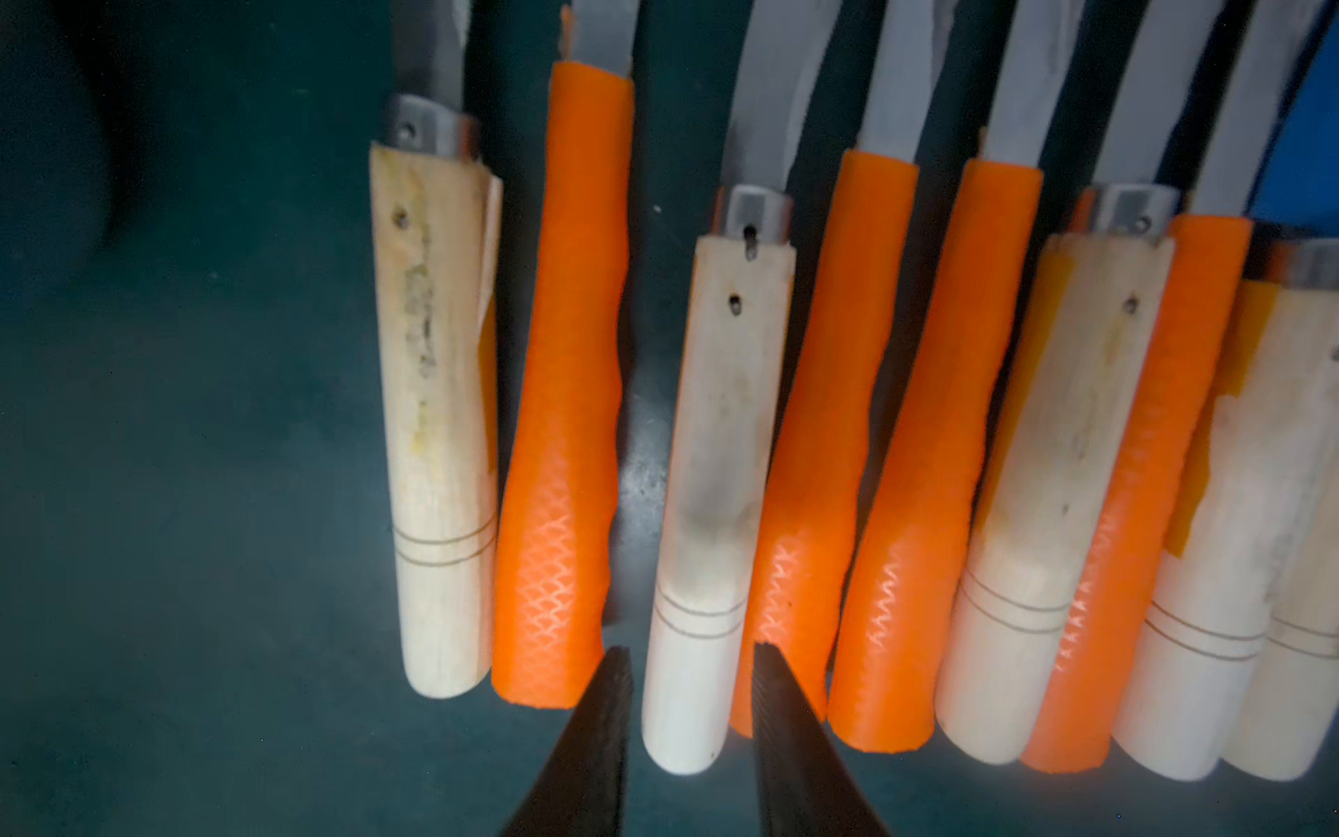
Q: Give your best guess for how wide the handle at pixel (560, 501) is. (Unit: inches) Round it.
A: Close to 1 inch.
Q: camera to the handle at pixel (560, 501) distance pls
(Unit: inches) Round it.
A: I'd say 4 inches.
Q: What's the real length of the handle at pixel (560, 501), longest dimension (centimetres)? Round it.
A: Roughly 14 centimetres.
